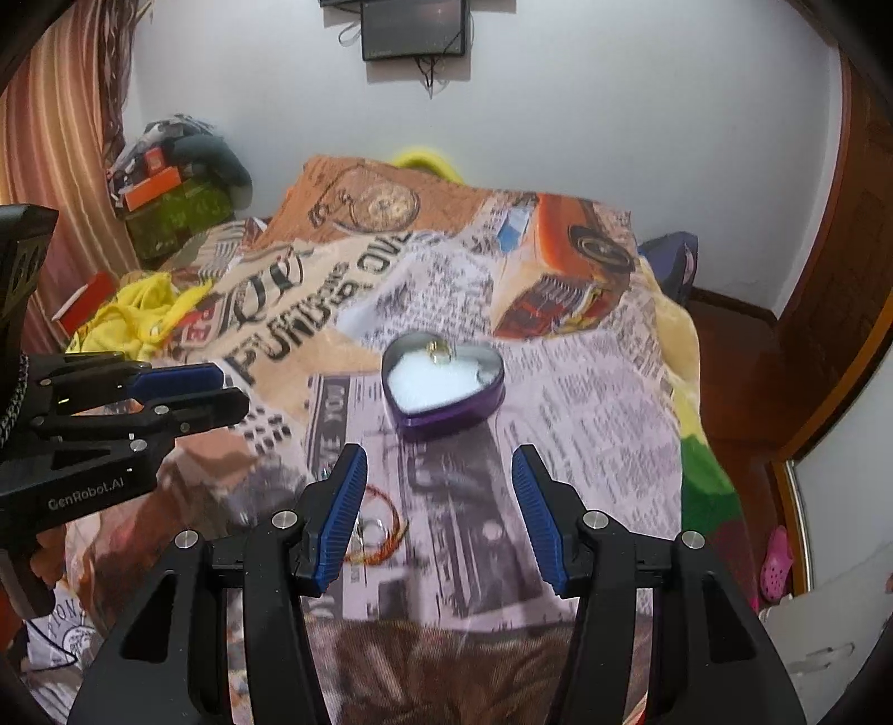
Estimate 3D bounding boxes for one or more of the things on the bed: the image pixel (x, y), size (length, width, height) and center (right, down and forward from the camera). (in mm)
1. purple heart-shaped box: [446, 418], [101, 95, 19], [-3, 8, 276] mm

